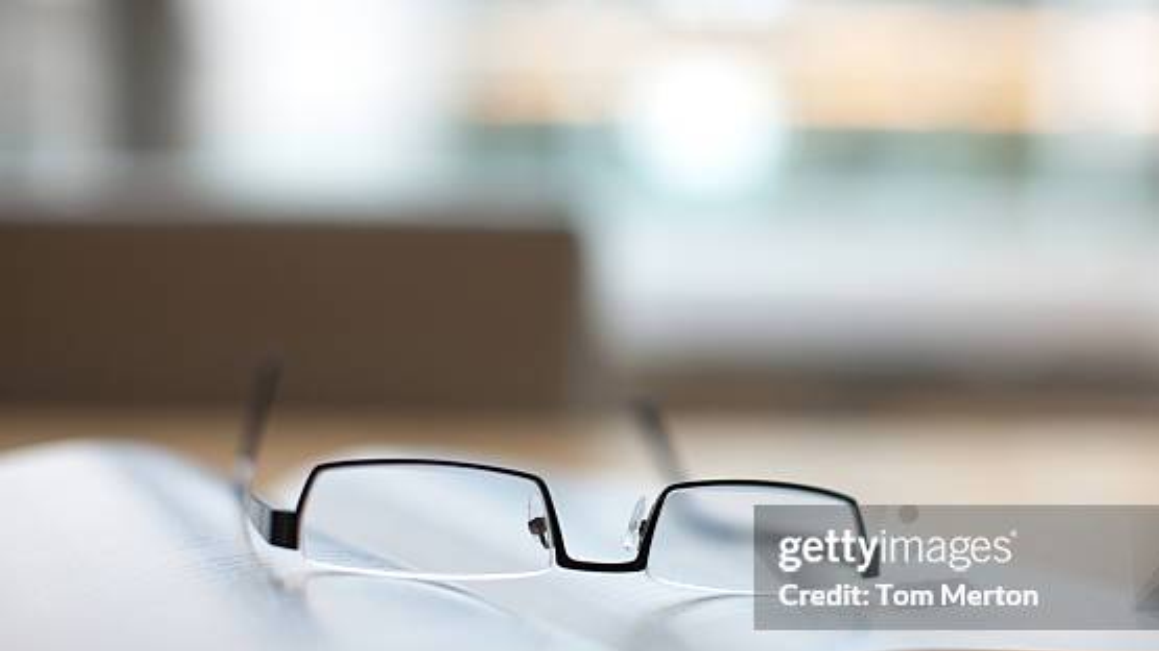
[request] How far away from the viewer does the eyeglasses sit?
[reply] 18.8in
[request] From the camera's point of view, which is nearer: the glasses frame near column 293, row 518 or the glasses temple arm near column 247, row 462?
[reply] the glasses frame
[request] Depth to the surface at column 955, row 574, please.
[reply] 17.7in
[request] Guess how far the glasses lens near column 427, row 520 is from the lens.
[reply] 19.7in
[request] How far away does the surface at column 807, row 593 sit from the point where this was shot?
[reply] 17.1in
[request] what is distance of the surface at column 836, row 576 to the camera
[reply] 17.5in
